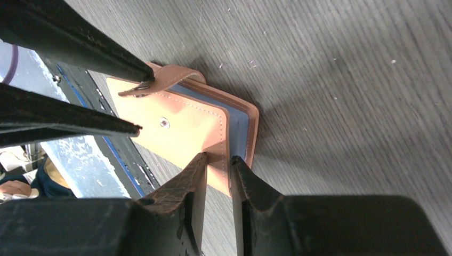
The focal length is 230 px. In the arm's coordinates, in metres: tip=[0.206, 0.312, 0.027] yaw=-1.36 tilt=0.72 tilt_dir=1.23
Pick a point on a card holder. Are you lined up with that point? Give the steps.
Card holder: at (195, 119)
Where the gripper would land if it went straight down: (218, 158)
Gap right in the picture: about -0.009 m
Gap up in the picture: about 0.030 m
Picture right, in the arm's axes = (cos(yaw), sin(yaw)) = (cos(-1.36), sin(-1.36)) = (0.209, -0.978)
Picture up, in the arm's axes = (-sin(yaw), cos(yaw)) = (0.978, 0.209)
Move = gap right * picture right + gap up * picture up = -0.009 * (0.209, -0.978) + 0.030 * (0.978, 0.209) = (0.027, 0.015) m
Goal = tip + move = (0.206, 0.312) + (0.027, 0.015) = (0.233, 0.327) m
Length of the move = sqrt(0.027^2 + 0.015^2) = 0.031 m
Lined up (within 0.02 m)? 0.031 >= 0.02, so no
